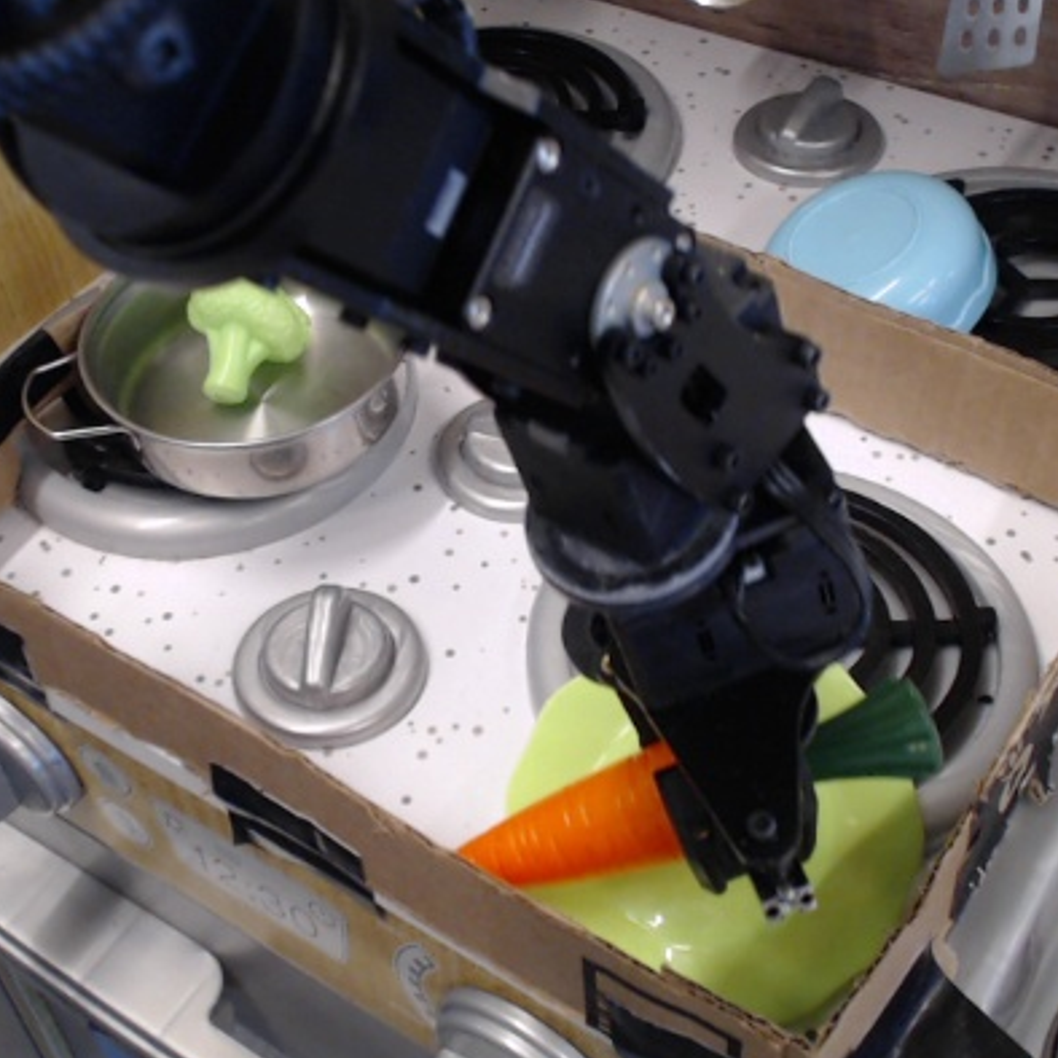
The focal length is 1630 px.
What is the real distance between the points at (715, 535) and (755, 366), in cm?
3.7
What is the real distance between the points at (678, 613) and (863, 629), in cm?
4.4
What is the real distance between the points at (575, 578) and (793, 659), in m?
0.06
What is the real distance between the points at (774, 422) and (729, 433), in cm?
1.4
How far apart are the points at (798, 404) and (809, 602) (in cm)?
4.6
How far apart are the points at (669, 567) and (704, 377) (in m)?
0.04
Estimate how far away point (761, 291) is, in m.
0.27
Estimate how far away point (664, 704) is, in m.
0.32
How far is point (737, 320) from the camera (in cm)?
24.8
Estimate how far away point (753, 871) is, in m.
0.31
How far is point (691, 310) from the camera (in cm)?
23.7
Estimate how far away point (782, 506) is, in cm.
28.6
